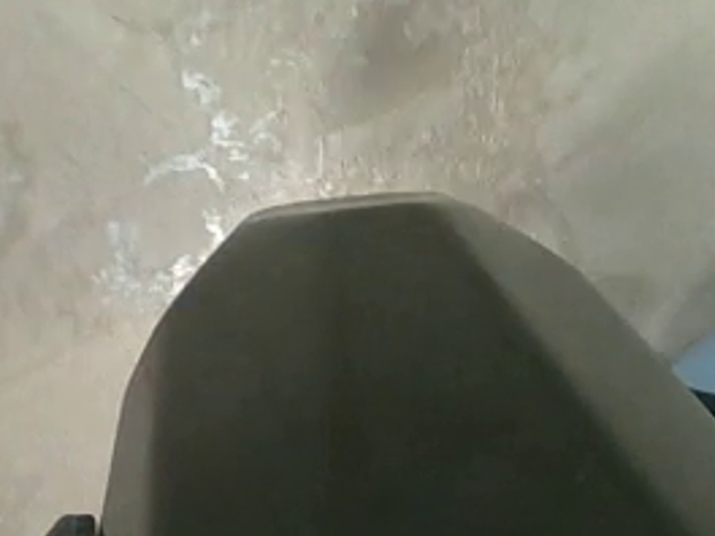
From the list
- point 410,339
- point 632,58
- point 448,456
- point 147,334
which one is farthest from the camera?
point 147,334

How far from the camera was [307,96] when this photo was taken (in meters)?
0.288

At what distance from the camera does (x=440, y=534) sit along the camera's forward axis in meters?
0.087

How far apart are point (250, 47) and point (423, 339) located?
184 millimetres

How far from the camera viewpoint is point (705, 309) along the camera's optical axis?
29.5cm

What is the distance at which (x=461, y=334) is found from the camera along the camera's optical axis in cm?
11.9

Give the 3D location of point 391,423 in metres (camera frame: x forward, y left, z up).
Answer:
(0.103, -0.003, -0.015)

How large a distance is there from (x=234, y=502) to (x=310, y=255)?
56 millimetres

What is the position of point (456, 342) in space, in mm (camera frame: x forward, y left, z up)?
(117, -10, -8)

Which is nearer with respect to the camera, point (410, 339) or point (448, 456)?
point (448, 456)

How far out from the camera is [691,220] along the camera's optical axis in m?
0.289

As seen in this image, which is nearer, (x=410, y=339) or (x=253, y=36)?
(x=410, y=339)

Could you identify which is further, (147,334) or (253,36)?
(147,334)

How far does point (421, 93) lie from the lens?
286mm

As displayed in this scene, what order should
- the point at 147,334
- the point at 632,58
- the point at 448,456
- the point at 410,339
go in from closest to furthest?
the point at 448,456 < the point at 410,339 < the point at 632,58 < the point at 147,334

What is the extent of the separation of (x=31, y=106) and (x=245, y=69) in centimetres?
6.3

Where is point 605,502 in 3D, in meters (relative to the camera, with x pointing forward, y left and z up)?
(0.091, -0.021, -0.020)

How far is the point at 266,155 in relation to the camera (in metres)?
0.294

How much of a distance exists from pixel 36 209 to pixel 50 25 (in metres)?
0.053

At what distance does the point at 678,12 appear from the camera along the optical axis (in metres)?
0.276

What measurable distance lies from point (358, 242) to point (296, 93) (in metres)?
0.147

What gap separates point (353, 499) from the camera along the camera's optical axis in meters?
0.093

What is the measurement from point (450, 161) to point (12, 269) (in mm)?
133
